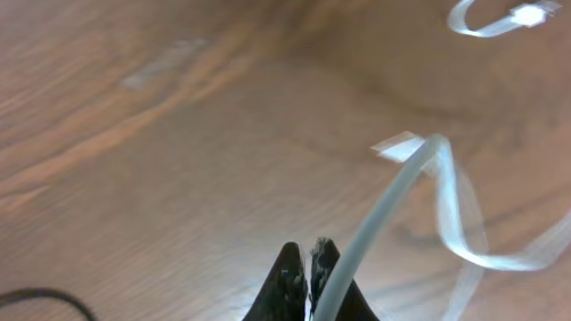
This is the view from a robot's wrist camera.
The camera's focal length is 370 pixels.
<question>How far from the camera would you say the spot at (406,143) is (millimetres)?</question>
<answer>313</answer>
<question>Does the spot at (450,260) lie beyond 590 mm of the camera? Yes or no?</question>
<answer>no</answer>
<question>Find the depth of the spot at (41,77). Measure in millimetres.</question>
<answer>334</answer>
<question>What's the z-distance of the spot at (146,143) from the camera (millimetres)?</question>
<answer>327</answer>
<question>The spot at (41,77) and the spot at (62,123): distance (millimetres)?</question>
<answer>46</answer>
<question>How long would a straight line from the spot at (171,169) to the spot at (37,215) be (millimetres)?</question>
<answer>125</answer>
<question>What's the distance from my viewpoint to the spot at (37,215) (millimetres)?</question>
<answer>331</answer>
